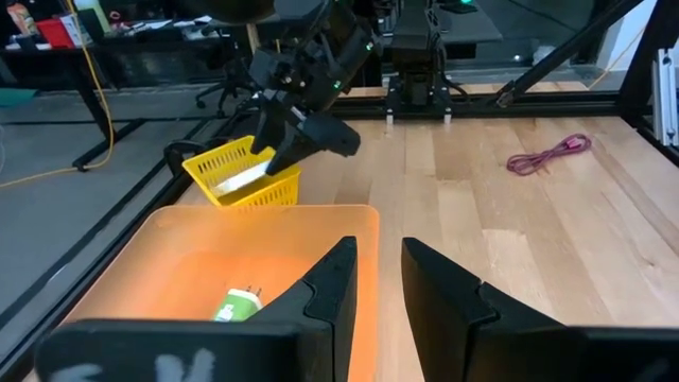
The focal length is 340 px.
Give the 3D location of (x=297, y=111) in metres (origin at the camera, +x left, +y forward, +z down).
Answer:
(0.050, 0.377, -0.091)

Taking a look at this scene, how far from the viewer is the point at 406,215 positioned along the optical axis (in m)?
0.443

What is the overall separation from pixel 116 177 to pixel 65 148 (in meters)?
0.867

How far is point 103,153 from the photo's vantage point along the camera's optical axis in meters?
2.584

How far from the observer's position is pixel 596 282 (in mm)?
337

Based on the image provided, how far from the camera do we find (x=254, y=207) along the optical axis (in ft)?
1.233

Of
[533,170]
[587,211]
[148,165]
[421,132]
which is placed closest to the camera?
[587,211]

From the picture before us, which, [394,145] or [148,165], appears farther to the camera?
[148,165]

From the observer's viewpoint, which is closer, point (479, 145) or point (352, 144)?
point (352, 144)

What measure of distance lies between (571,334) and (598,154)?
60.3 cm

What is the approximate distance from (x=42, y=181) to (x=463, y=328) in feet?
10.048

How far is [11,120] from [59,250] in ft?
8.331

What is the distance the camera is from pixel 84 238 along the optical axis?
178.6 cm

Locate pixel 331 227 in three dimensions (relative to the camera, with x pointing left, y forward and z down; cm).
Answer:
(1.3, 37.5, 3.6)

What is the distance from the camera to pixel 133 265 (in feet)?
1.131

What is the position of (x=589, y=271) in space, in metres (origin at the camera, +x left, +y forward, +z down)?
(-0.253, 0.349, 0.079)

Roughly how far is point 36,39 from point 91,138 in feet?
3.029

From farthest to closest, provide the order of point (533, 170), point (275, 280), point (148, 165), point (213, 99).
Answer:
point (213, 99) → point (148, 165) → point (533, 170) → point (275, 280)

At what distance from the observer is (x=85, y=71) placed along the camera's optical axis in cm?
237.0

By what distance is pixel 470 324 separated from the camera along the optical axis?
0.206ft

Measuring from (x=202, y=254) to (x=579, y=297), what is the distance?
1.329ft

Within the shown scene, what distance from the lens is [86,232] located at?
183.3 centimetres

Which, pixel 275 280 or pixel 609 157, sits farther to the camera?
pixel 609 157
